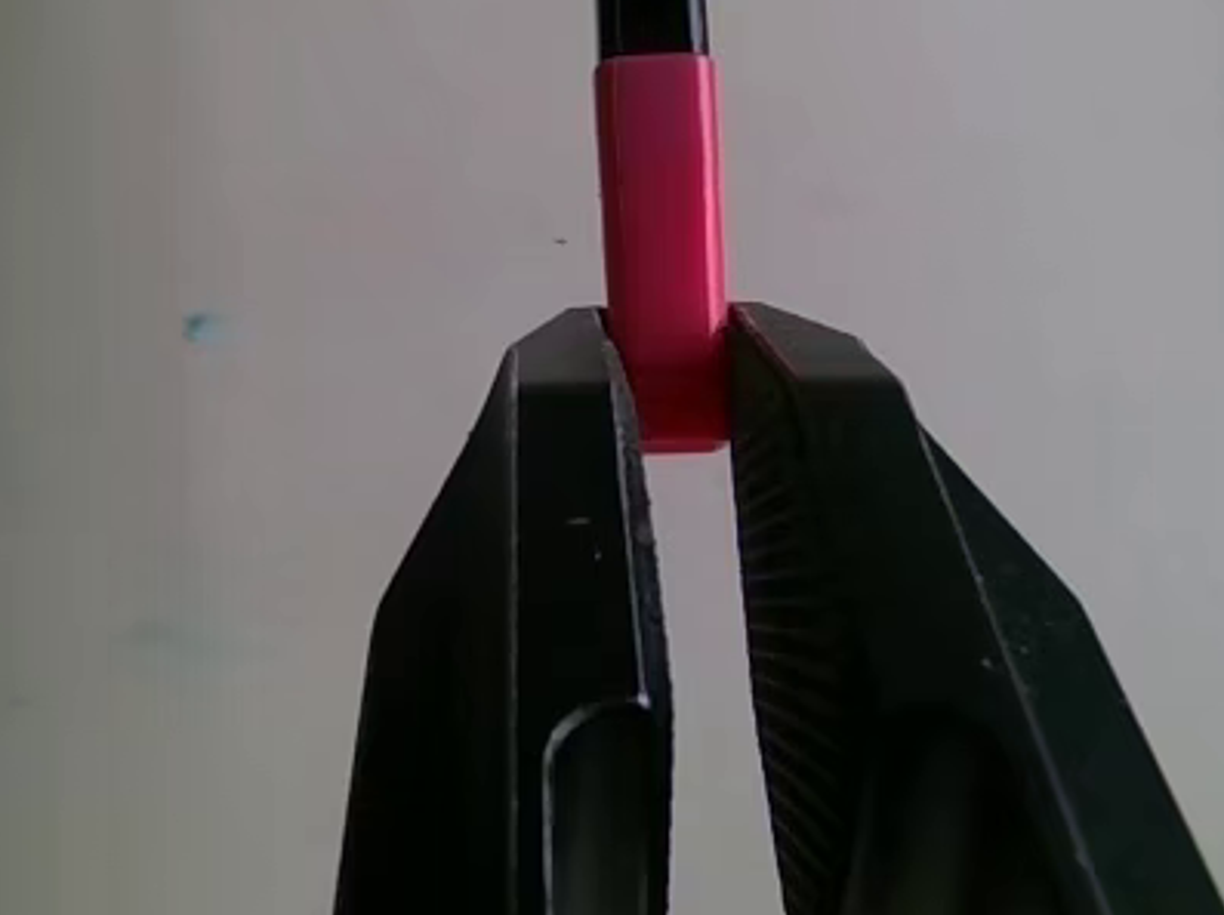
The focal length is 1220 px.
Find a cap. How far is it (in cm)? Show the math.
Pixel: (658, 238)
Edges: (654, 55), (675, 451)
Size in the image = sqrt((675 - 654)^2 + (451 - 55)^2) = 397 px
Actual size: about 3.3 cm
Distance from the camera = focal length * actual size / size in the image = 1220 * 3.3 / 397 = 10.1 cm
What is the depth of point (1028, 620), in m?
0.064
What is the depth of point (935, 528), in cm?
6.7
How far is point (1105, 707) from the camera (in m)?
0.061
